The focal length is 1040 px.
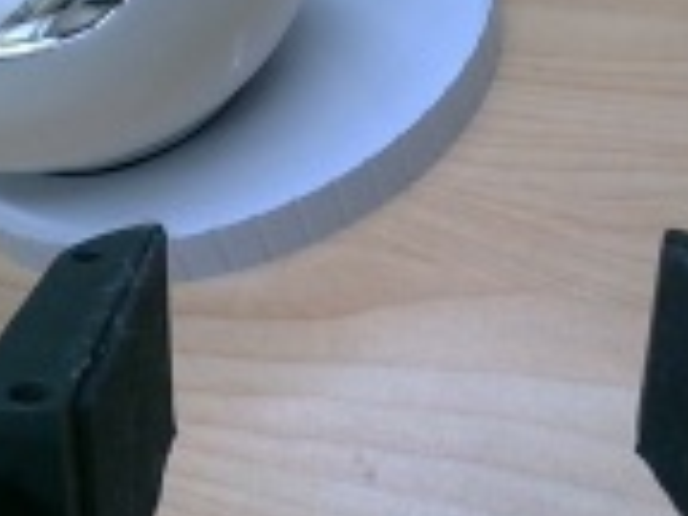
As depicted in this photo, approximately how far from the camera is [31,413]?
0.071 metres

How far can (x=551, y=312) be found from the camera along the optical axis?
225mm

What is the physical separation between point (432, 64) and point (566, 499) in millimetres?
120

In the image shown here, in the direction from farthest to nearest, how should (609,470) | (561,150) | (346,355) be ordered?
(561,150) → (346,355) → (609,470)

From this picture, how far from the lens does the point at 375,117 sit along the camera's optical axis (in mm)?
258

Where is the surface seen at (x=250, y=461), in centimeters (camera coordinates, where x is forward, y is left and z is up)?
(21.7, 2.0, -4.2)

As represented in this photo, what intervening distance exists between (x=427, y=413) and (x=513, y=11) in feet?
0.443

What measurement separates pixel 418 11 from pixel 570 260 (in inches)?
3.53

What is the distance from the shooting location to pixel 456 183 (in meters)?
0.256

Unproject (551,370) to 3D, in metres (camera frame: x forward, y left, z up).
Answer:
(0.215, -0.043, -0.023)

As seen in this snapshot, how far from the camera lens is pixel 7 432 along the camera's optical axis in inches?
2.81

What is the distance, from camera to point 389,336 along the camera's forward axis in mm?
230

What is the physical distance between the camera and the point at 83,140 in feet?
0.769

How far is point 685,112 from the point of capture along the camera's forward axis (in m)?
0.255

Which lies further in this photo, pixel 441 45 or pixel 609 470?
pixel 441 45

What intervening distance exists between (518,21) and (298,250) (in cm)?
9.7

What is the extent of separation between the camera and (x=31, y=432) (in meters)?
0.071

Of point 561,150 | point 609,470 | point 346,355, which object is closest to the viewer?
point 609,470

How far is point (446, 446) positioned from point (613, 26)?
0.445 feet

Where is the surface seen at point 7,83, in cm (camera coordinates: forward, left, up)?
(21.4, 7.0, 3.6)

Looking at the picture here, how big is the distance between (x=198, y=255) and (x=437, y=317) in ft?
0.196

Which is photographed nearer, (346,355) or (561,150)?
(346,355)
